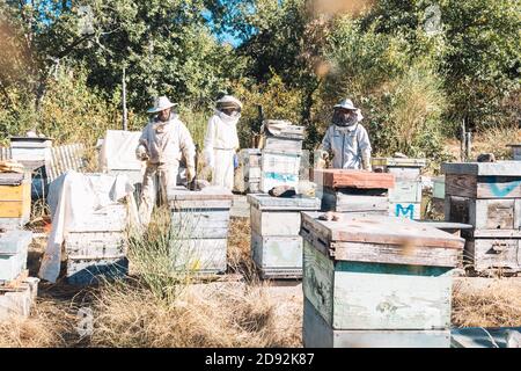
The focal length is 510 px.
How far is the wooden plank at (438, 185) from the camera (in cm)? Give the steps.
Edges: (439, 175), (439, 198)
Physical span ≈ 28.5 cm
Apparent span = 198 - 175 = 23 px
Depth = focal length * physical span / apparent span = 510 * 28.5 / 23 = 632.0 cm
